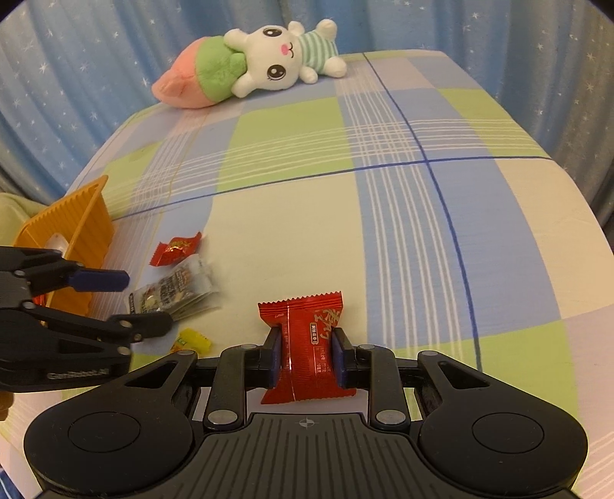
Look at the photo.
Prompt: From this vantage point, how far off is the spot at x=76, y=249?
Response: 22.5 cm

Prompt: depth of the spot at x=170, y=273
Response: 22.0 cm

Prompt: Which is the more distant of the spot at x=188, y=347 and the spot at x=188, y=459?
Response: the spot at x=188, y=347

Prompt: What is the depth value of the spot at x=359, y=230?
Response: 22.7 cm

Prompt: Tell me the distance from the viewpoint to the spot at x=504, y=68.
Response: 49.9 cm

